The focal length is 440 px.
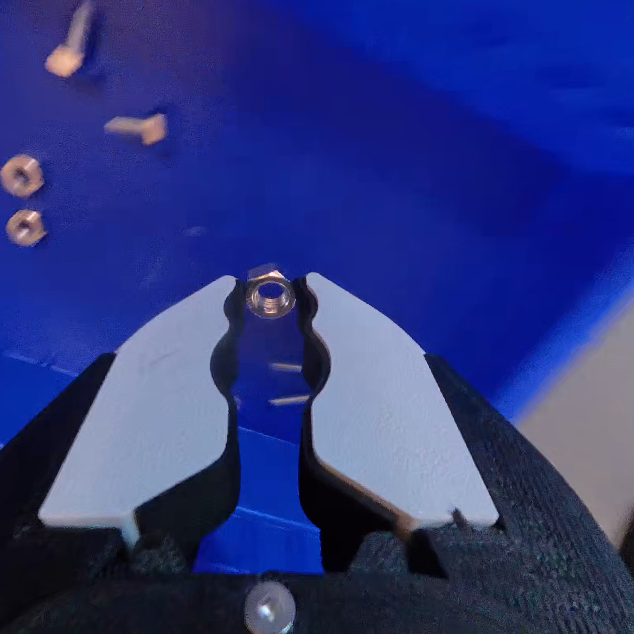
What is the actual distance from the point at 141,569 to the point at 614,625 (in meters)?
0.06

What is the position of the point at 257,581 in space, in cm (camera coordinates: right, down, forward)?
(-0.7, 3.2, 5.2)

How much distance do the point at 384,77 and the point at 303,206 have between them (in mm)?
56

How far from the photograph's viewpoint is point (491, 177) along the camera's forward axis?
18.9 cm

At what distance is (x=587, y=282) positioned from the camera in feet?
0.56

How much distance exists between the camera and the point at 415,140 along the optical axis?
17.7 cm

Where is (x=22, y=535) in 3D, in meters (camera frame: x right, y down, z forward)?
(-0.041, 0.030, 0.057)

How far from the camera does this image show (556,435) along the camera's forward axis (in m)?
0.27

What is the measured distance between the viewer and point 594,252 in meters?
0.17

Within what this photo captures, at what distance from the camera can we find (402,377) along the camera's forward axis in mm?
92

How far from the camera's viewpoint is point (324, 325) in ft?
0.34

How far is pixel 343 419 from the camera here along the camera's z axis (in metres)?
0.08

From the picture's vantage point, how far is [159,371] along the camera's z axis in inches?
3.42

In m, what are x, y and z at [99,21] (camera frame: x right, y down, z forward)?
(-0.076, -0.102, 0.143)
